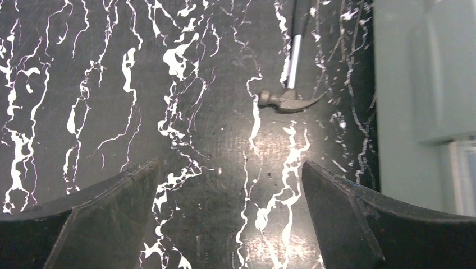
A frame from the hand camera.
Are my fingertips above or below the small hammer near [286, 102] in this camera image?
In the camera image, the fingertips are below the small hammer near [286, 102].
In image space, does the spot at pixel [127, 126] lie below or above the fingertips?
In the photo, the spot at pixel [127, 126] is above the fingertips.
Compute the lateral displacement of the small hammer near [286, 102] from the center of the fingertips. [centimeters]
About 5.6 centimeters right, I think.
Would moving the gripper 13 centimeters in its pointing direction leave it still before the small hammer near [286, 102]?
No
